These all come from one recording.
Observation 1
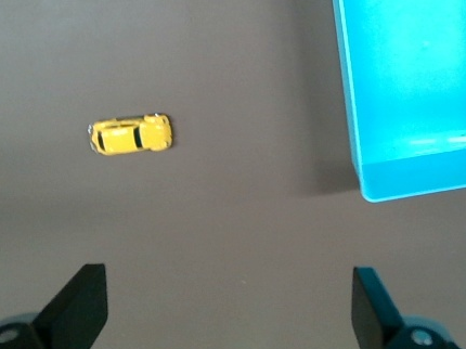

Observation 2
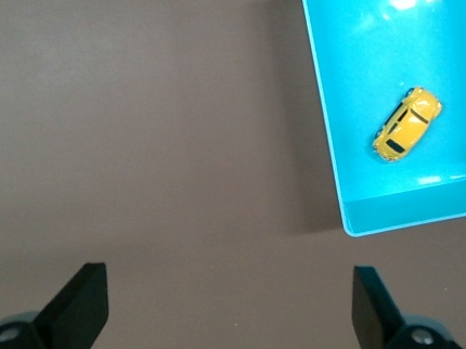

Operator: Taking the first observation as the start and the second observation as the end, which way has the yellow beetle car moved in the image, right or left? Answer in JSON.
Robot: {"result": "right"}
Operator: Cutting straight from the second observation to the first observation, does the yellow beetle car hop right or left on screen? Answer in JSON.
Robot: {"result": "left"}
